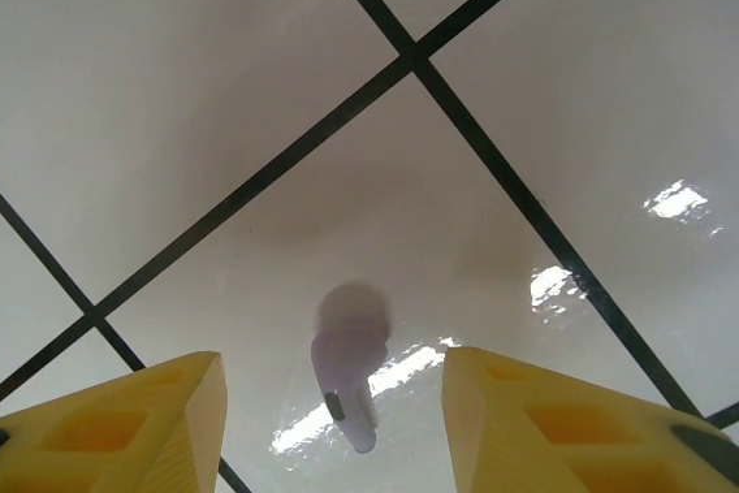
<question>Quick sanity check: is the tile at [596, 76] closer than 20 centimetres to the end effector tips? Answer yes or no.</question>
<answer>yes</answer>
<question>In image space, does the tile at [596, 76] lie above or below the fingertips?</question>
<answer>above</answer>
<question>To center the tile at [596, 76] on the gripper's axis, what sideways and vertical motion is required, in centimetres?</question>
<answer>right 5.1 centimetres and up 4.7 centimetres</answer>
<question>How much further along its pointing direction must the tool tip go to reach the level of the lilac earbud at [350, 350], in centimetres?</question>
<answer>~1.9 centimetres</answer>
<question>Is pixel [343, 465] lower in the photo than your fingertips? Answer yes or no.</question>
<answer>yes</answer>
